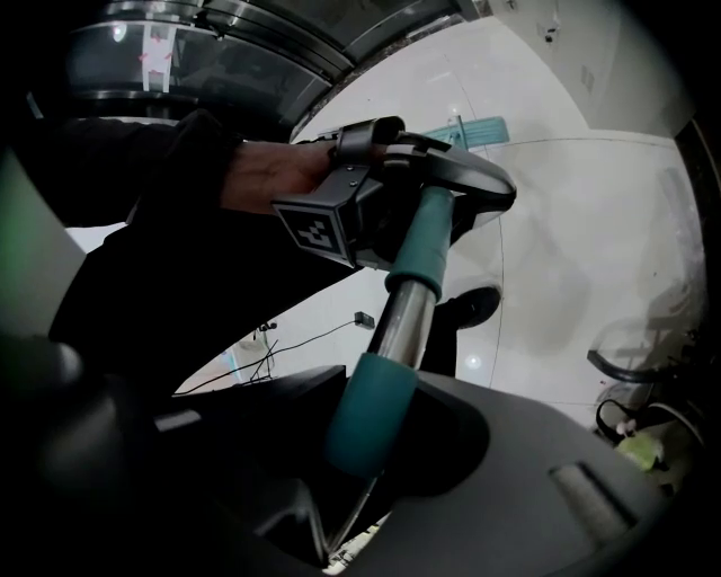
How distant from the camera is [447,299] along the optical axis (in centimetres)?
52.8
